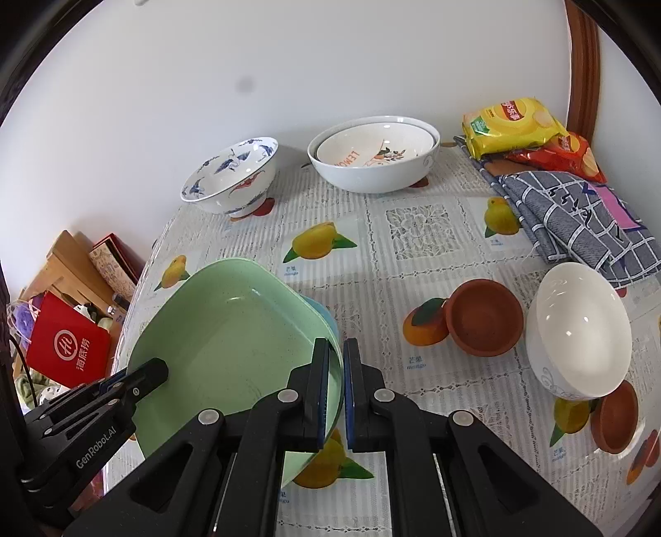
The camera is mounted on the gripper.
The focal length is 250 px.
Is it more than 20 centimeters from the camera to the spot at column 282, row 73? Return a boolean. True
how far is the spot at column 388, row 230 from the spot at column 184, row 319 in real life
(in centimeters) ~24.0 centimeters.
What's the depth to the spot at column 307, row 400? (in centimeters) ~7.6 centimeters.
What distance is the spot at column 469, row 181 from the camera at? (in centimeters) ~32.7 centimeters.
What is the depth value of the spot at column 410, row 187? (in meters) ~0.345 meters.
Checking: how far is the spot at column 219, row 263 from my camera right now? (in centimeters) ~16.0 centimeters.
